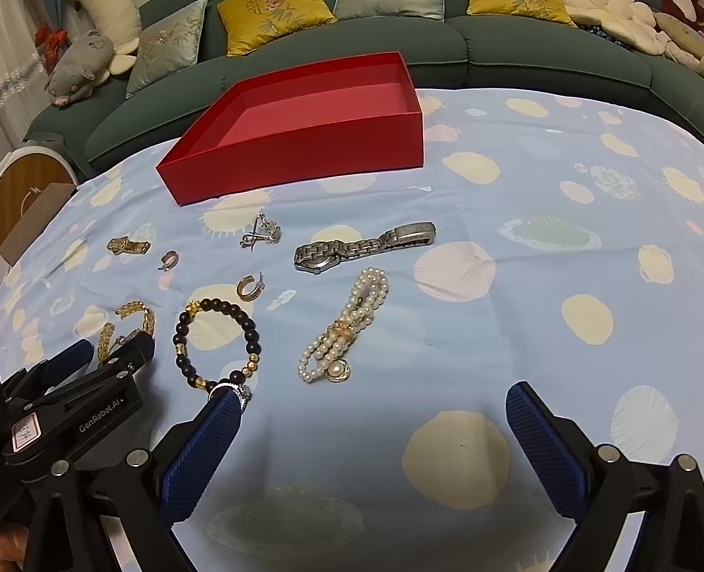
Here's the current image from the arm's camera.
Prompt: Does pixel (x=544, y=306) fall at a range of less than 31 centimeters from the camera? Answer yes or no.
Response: Yes.

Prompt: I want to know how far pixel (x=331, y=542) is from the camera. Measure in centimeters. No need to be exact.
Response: 11 centimeters.

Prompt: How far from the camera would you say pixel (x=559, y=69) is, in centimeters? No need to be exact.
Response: 62 centimeters.

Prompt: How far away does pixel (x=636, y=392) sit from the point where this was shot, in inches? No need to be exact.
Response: 4 inches.

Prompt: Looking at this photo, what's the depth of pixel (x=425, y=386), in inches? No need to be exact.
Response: 6 inches.

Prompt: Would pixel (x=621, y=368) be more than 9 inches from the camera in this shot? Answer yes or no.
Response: No.

